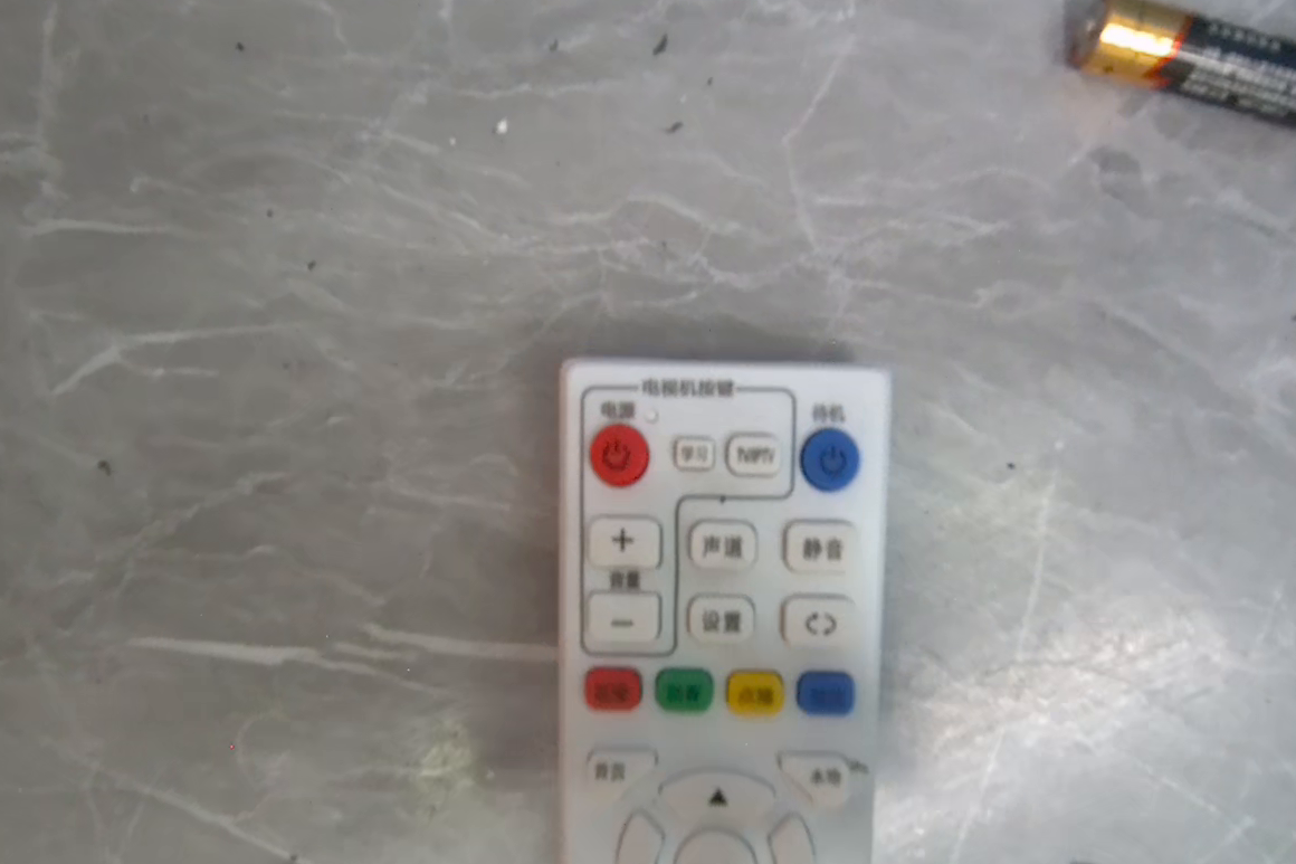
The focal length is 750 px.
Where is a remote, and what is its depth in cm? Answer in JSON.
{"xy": [723, 462], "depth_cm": 11.2}
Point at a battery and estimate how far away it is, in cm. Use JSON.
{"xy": [1147, 43], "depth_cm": 11.0}
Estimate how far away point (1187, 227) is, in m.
0.120
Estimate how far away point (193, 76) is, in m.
0.119
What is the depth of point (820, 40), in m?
0.118
